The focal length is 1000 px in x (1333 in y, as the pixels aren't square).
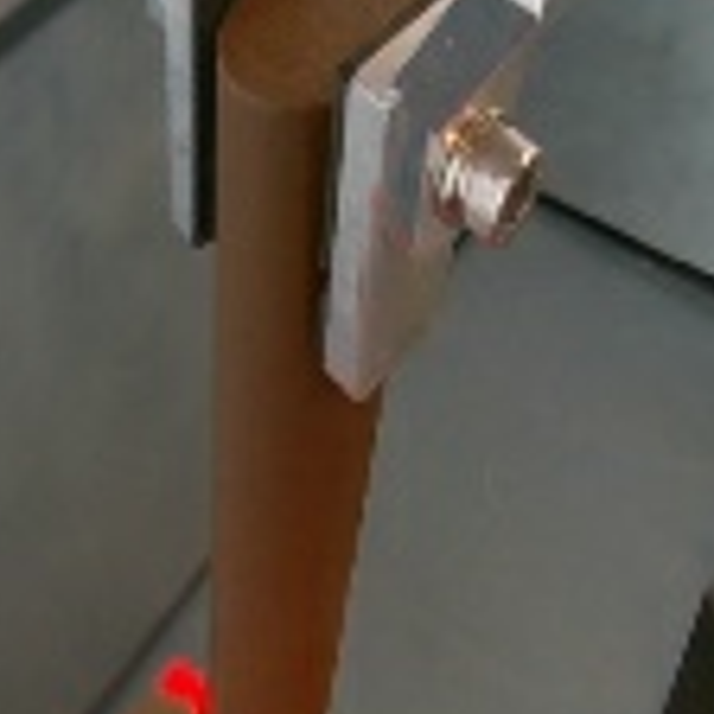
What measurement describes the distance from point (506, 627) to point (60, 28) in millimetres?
308

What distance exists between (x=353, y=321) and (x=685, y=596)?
0.417 m

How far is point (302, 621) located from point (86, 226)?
0.322 meters

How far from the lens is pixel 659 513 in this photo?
20.89 inches

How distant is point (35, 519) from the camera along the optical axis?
0.443 meters

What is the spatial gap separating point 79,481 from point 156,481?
0.134ft

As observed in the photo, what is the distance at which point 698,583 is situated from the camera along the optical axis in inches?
19.97

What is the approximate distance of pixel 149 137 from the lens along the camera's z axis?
0.507 meters

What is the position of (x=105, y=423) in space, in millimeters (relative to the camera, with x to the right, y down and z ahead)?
(-122, 24, 471)

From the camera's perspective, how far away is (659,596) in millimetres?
501

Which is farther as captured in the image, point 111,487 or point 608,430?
point 608,430

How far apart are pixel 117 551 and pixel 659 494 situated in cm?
28.0

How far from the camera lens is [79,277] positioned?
18.60 inches

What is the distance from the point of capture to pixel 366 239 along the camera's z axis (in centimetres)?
11.9

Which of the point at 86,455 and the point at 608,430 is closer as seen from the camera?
the point at 86,455

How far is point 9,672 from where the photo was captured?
426mm

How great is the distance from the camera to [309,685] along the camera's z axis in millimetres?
209

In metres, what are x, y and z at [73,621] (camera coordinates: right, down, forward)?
(-0.132, 0.092, 0.448)

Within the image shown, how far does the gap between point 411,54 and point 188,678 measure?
33.2 centimetres

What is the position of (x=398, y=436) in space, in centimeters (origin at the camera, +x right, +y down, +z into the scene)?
(2.1, 3.4, 55.7)
